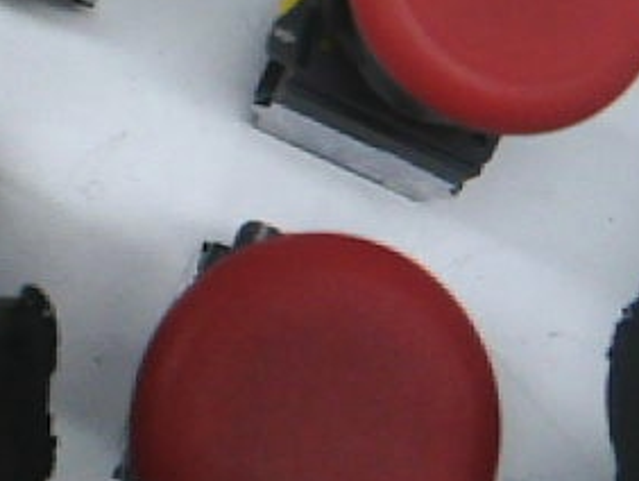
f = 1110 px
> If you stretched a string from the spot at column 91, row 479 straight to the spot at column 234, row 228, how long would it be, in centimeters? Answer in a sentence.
The distance from the spot at column 91, row 479 to the spot at column 234, row 228 is 4.6cm.
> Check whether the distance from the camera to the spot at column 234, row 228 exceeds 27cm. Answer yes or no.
no
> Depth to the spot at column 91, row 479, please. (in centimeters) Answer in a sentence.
The spot at column 91, row 479 has a depth from the camera of 18.4cm.
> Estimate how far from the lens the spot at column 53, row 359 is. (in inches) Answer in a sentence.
The spot at column 53, row 359 is at a depth of 4.9in.
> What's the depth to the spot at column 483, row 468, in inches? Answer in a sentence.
From the lens, the spot at column 483, row 468 is about 4.7in away.
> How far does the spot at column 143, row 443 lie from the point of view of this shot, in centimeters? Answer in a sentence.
The camera is separated from the spot at column 143, row 443 by 11.4cm.
